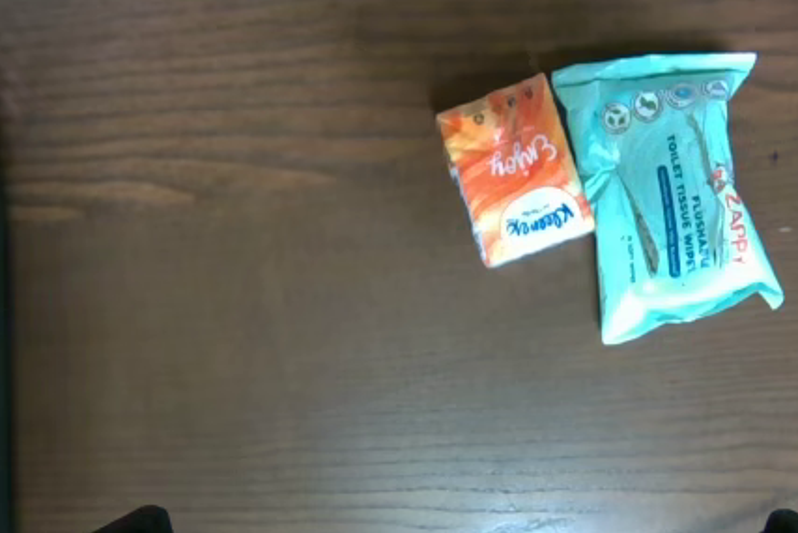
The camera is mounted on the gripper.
[request] Left or right: which way does the teal pack travel to reach the orange packet in this shot?
[reply] Left
[request] Is the width of the orange packet too great for fingers that open to 8 cm?
[reply] Nope
[request] With the teal pack as the fixed target, is the orange packet moved down or up in the image?
[reply] Down
